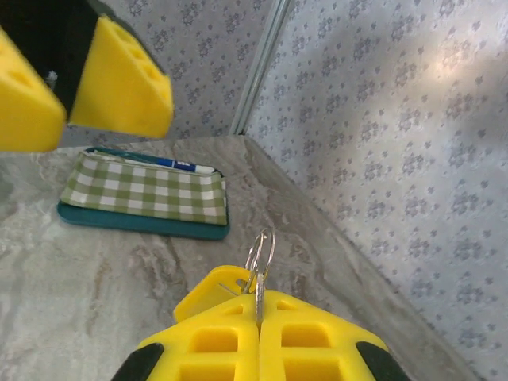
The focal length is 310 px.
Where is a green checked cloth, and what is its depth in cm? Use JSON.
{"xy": [109, 182], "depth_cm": 60.8}
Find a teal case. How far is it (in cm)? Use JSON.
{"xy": [73, 214], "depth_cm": 52.4}
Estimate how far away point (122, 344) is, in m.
0.409
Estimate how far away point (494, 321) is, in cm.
55.0
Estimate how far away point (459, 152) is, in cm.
55.2
